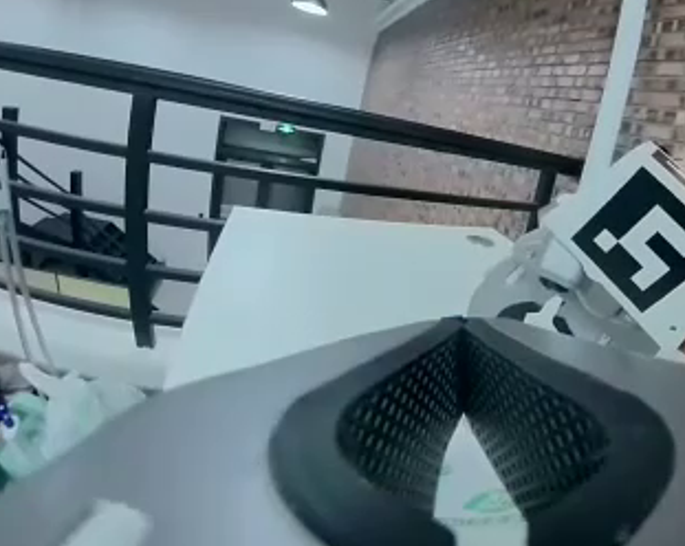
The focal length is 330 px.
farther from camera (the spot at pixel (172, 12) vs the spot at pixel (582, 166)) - The spot at pixel (172, 12).
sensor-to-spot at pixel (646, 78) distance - 73 centimeters.
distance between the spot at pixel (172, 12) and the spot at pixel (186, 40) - 52 centimeters.
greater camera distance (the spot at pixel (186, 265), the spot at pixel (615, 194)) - The spot at pixel (186, 265).
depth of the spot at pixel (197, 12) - 434 centimeters.
